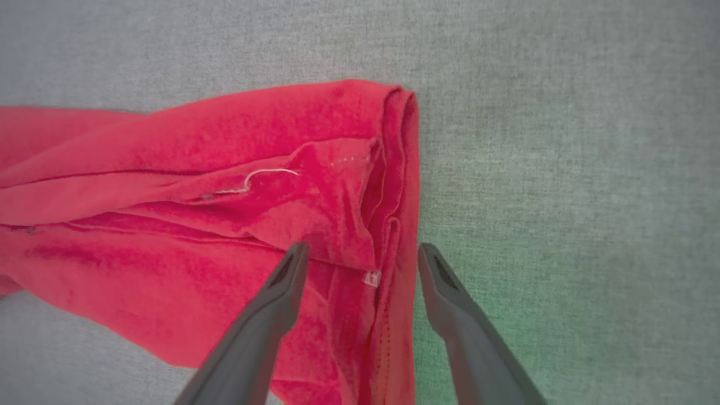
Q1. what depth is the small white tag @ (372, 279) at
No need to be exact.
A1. 103mm

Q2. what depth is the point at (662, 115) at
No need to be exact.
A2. 96mm

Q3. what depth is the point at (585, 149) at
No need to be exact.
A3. 101mm

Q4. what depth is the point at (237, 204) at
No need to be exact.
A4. 118mm

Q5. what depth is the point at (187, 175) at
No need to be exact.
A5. 124mm

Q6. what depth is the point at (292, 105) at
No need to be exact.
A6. 111mm

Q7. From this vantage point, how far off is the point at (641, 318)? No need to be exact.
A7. 95mm

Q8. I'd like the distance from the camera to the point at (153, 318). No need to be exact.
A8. 126mm

